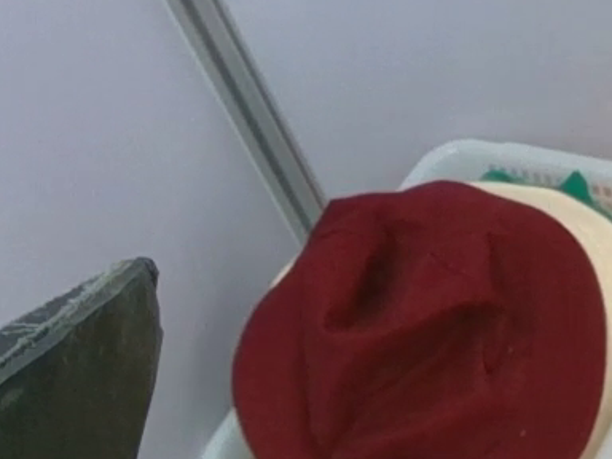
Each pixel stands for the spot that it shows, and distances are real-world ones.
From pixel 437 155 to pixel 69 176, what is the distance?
1.050 ft

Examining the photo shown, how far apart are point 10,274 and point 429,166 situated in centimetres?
37.4

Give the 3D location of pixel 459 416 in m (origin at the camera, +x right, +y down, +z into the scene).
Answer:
(0.090, 0.107, 0.599)

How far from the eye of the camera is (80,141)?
66.4 centimetres

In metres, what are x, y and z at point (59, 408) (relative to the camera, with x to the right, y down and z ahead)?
(-0.025, 0.018, 0.114)

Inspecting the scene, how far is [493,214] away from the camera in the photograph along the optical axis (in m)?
0.643

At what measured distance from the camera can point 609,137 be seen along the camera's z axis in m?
0.870

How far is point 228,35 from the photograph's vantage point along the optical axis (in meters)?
0.835

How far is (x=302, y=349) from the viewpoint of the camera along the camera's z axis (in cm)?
62.4

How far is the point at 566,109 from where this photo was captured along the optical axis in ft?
2.797

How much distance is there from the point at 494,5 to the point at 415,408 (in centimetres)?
34.1

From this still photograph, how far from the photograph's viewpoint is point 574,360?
62.6cm

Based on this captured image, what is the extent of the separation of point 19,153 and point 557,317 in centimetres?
33.0

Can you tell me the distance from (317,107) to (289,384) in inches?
12.76

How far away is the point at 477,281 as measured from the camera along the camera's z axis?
0.584 m

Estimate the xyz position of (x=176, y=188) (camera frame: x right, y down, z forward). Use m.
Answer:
(-0.091, -0.031, 0.769)

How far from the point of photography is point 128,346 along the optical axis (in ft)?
0.449
